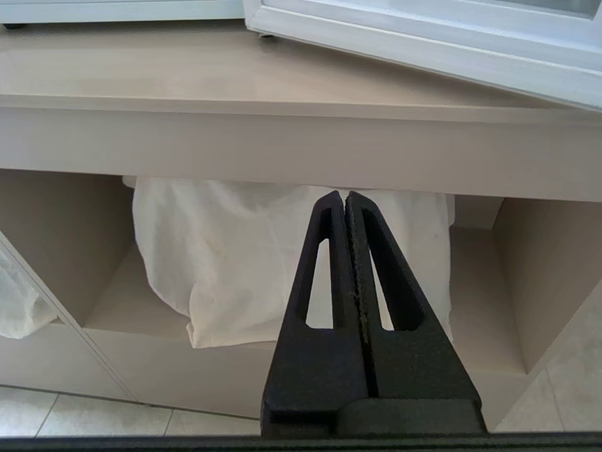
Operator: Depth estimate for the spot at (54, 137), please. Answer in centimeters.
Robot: From where the picture was taken, the spot at (54, 137) is about 44.9 centimeters away.
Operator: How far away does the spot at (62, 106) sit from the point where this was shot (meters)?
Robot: From the viewpoint of this photo, the spot at (62, 106) is 0.412 meters away.
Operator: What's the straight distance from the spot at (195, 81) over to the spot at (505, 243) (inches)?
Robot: Measured in 3D, the distance from the spot at (195, 81) to the spot at (505, 243) is 28.0 inches.
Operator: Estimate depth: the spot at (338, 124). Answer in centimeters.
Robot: The z-distance from the camera to the spot at (338, 124) is 38.7 centimeters.
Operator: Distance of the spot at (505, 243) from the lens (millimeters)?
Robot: In camera coordinates, the spot at (505, 243) has a depth of 843 millimeters.
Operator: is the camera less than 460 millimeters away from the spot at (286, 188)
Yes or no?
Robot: no
